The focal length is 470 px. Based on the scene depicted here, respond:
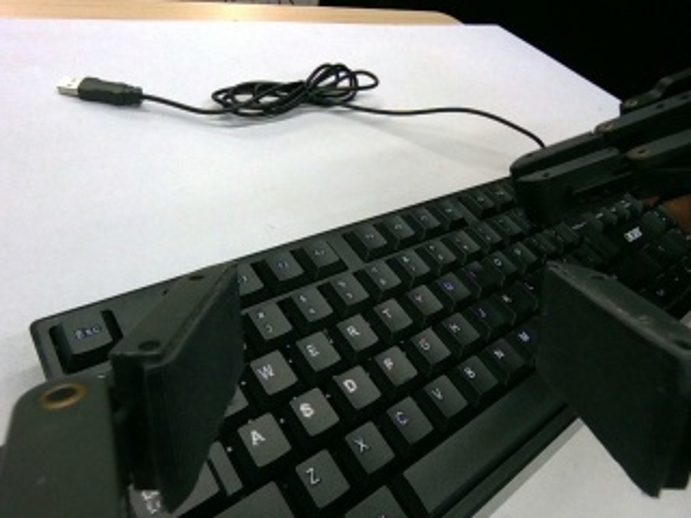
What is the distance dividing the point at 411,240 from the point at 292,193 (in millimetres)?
79

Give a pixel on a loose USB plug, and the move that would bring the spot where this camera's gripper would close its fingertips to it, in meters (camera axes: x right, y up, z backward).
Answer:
[96,89], offset (-0.159, 0.108, -0.165)

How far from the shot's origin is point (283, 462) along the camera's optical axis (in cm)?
14.6

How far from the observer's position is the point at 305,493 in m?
0.139

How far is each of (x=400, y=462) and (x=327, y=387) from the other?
0.036 metres

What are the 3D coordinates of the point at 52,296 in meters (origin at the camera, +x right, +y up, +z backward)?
(-0.115, -0.015, -0.186)

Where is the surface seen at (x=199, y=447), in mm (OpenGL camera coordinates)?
(-25, -32, -80)

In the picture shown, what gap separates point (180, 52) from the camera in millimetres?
354

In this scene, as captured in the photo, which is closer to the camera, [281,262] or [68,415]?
[68,415]

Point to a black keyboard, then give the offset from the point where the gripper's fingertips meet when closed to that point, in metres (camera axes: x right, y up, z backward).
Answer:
(383, 324), offset (0.004, -0.019, -0.076)

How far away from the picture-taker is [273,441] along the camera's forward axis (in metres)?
0.147

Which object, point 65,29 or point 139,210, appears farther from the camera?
point 65,29

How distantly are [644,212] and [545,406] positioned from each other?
21.0cm

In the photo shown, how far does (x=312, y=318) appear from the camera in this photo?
7.15 inches

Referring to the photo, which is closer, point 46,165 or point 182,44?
point 46,165

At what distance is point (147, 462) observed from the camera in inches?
2.74

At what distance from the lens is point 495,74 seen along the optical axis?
1.639 ft

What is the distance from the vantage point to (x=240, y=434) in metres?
0.145

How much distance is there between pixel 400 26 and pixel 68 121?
0.394m
